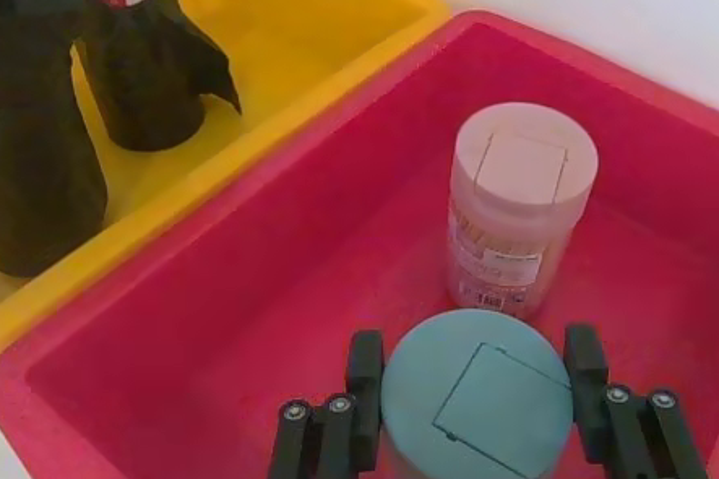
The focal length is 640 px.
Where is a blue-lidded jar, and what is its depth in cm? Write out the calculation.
Pixel: (477, 397)
Edges: (380, 398), (570, 393)
Size in pixels = √((570 - 380)² + (398 - 393)²) = 190 px
True size ≈ 4.5 cm
Depth = focal length · true size / size in pixels = 640 · 4.5 / 190 = 15.2 cm
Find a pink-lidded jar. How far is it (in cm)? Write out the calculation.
Pixel: (520, 203)
Edges: (450, 193), (578, 222)
Size in pixels = √((578 - 450)² + (222 - 193)²) = 131 px
True size ≈ 4.5 cm
Depth = focal length · true size / size in pixels = 640 · 4.5 / 131 = 22.0 cm
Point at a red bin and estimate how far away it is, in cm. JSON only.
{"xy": [706, 310], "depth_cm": 27.2}
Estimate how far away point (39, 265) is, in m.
0.253
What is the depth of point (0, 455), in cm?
22.0
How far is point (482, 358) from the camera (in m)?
0.157
